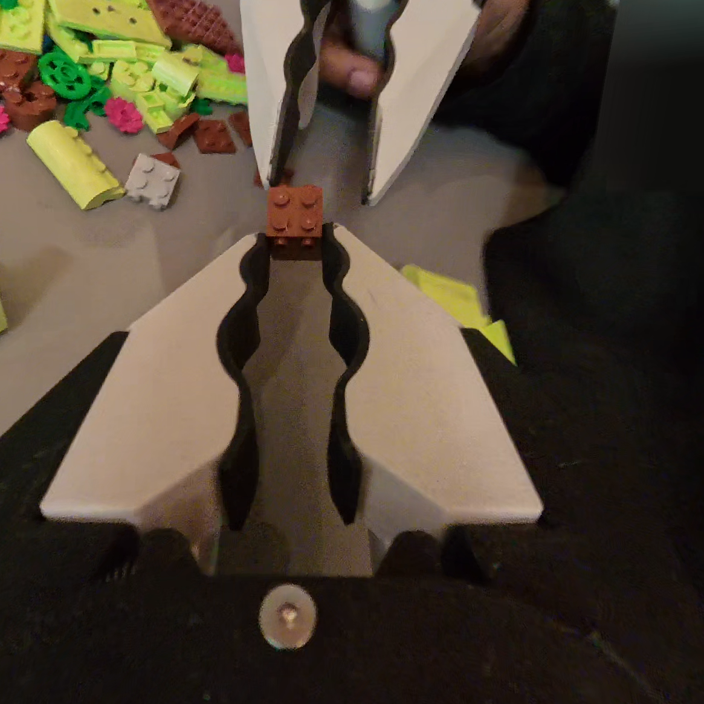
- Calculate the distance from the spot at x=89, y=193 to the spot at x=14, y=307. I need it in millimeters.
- Just about 45 mm.
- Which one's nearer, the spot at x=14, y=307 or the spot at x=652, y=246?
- I'd say the spot at x=14, y=307.
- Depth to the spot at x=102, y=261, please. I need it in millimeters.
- It's 152 mm away.
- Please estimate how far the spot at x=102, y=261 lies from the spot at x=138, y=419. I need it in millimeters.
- My estimate is 101 mm.
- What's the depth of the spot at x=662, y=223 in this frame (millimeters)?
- Around 223 mm.
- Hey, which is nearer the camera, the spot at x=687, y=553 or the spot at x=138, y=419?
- Pretty sure it's the spot at x=138, y=419.
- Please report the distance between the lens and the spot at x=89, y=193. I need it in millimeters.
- I'd estimate 148 mm.
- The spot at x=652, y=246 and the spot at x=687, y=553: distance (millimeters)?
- 121 mm
